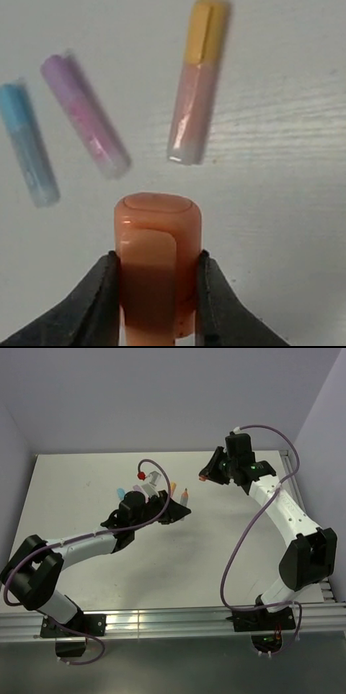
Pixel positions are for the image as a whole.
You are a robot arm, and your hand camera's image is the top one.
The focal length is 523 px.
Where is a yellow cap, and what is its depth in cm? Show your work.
Location: (204, 30)
Opposite edges: (189, 28), (224, 35)
Apparent size = sqrt((224 - 189)^2 + (35 - 28)^2) = 36 px
Real size: about 2.5 cm
Distance = focal length * real size / apparent size = 523 * 2.5 / 36 = 36.3 cm
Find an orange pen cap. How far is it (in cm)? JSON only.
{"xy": [156, 267], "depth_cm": 13.5}
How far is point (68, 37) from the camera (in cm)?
45.1
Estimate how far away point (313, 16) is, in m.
0.335
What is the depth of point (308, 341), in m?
0.363
